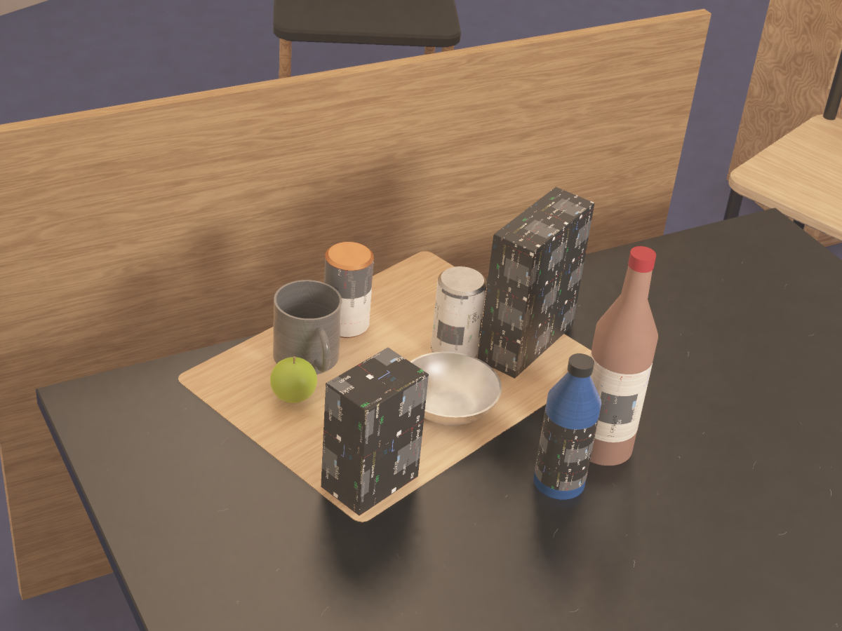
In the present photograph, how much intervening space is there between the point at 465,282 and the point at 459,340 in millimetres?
83

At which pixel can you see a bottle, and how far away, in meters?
(624, 362), 1.668 meters

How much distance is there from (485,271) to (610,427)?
772mm

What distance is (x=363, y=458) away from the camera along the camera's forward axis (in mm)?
1605

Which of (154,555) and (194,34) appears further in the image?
(194,34)

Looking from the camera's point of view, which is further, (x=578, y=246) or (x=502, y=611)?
(x=578, y=246)

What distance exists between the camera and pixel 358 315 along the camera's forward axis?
1914mm

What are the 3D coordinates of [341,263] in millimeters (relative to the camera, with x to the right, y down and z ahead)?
(-107, -69, 1866)

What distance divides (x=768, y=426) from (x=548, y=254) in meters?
0.378

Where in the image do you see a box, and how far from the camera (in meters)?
(372, 430), 1.591 meters

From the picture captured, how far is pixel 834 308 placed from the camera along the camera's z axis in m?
2.089

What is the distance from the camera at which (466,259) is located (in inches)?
95.38

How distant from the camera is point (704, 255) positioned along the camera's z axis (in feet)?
7.143

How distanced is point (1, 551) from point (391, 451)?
112.0 centimetres

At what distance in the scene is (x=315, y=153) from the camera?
84.14 inches

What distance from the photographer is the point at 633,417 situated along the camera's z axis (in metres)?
1.730

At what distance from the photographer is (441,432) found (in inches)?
70.59

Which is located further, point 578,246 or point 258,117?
point 258,117

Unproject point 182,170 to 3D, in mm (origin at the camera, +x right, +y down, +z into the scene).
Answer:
(-350, -213, 2040)
